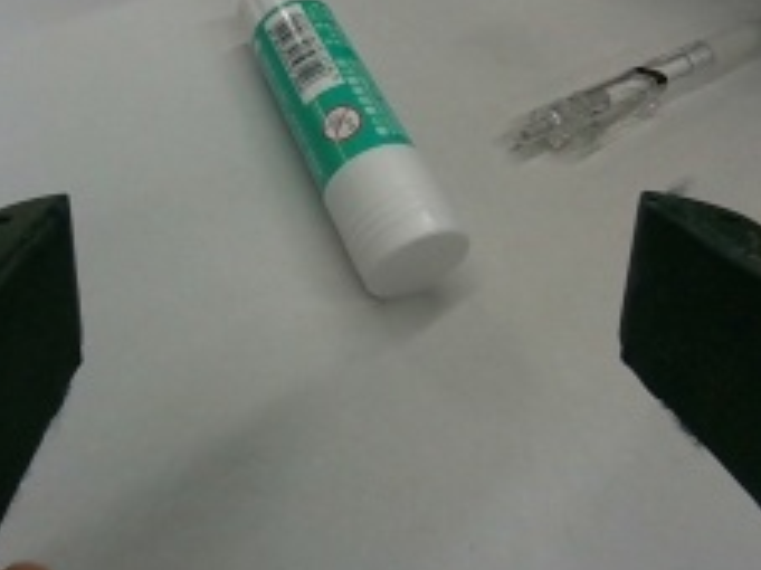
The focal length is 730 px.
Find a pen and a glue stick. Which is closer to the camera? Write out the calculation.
Pen: pixel (568, 125), depth: about 21.9 cm
Glue stick: pixel (387, 206), depth: about 16.2 cm
Comparison: 16.2 < 21.9
Closer to the camera: glue stick
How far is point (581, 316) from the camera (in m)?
0.180
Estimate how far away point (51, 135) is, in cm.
18.8
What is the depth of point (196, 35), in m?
0.224
